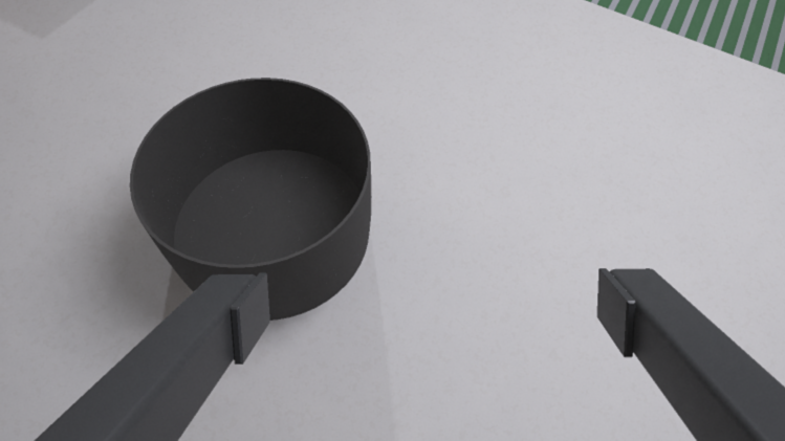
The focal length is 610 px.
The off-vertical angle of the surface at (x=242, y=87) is 1°.
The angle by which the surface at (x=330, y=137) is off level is 88°.
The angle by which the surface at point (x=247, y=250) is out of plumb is 90°.
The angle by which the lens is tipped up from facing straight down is 31°.
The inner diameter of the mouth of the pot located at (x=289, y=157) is 11.0 cm.
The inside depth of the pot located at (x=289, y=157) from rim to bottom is 6.0 cm.
